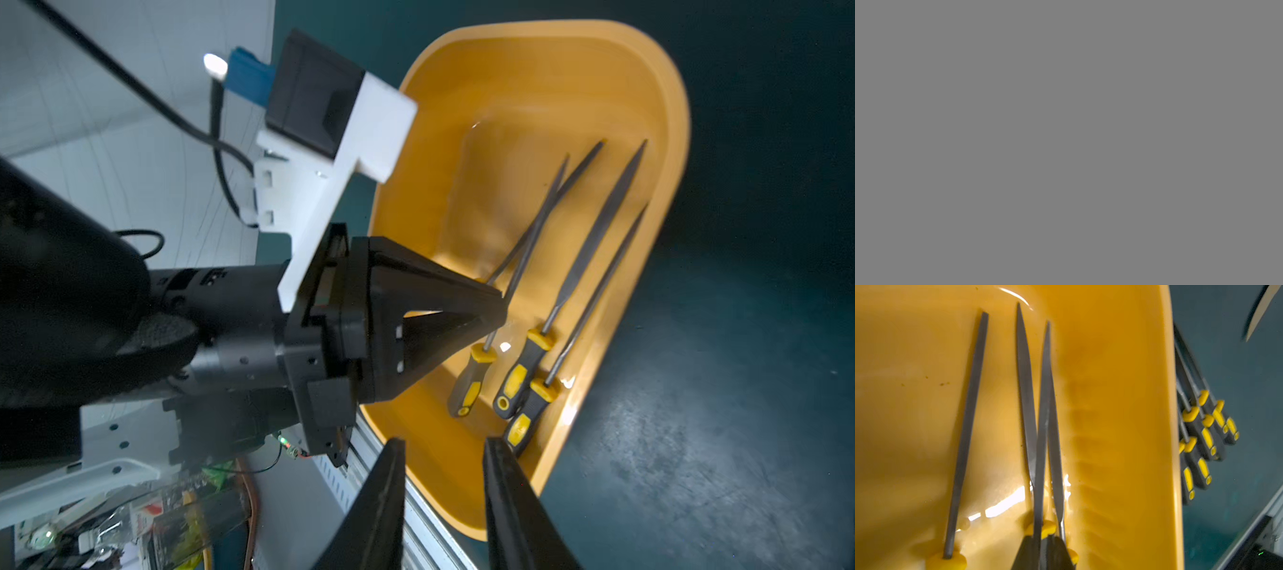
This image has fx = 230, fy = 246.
Tell me the along-axis distance from the gripper's tips to the storage box at (1128, 400). [centimeters] Use a full sentence. Answer: In the gripper's forward direction, the gap from the tips to the storage box at (1128, 400) measures 3.4 cm.
Tell me the sideways offset of the storage box at (1128, 400) relative to the end effector. [centimeters] Use a full sentence. Answer: Seen from the wrist camera, the storage box at (1128, 400) is offset from the fingertips by 3.7 cm right.
